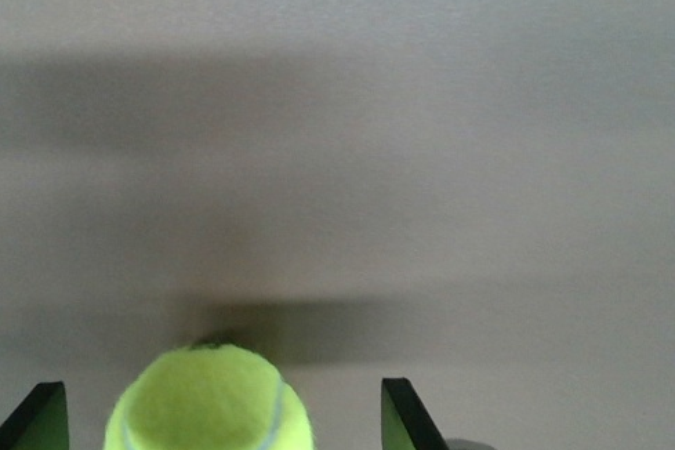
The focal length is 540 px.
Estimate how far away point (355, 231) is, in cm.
19.0
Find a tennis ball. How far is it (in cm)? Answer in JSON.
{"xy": [209, 445], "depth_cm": 15.6}
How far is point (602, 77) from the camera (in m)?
0.171
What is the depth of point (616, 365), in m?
0.208
